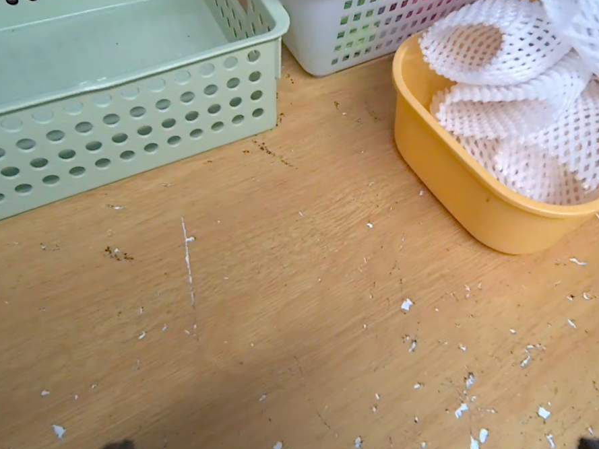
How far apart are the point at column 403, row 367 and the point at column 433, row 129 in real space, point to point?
0.130 m
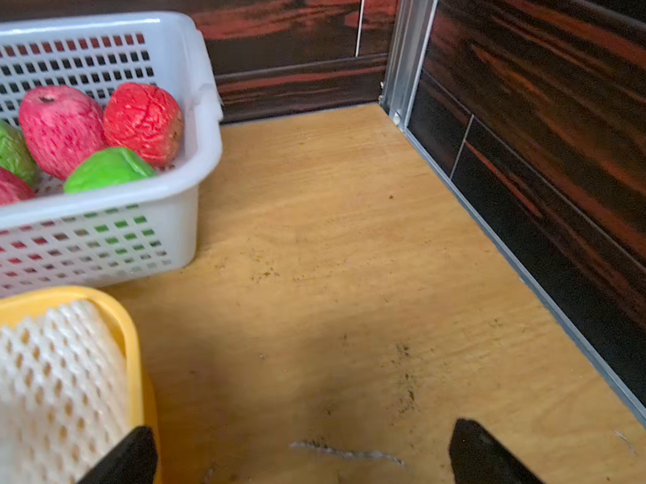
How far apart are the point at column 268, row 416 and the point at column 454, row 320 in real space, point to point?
0.142 m
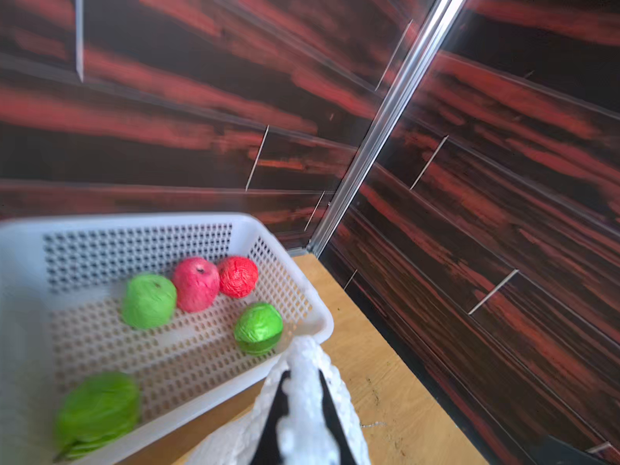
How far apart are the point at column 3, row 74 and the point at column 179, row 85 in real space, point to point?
0.137 m
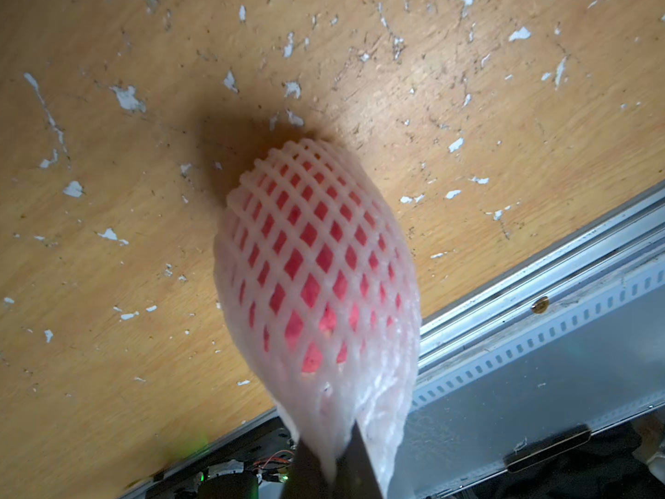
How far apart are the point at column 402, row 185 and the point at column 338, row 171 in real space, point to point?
0.076 m
